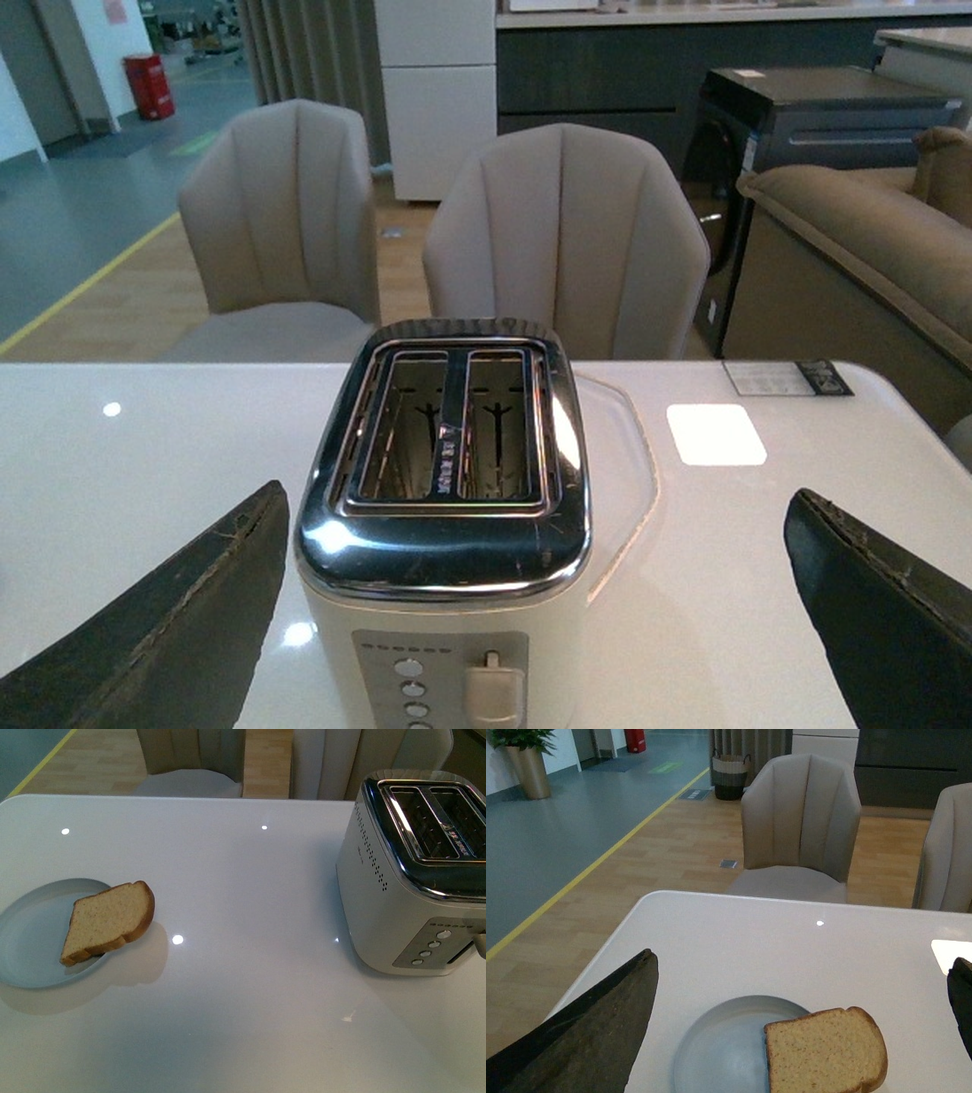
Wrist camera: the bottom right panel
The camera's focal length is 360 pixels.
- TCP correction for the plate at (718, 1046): left by 7.7 cm and down by 34.6 cm
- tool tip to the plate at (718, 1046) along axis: 22.6 cm
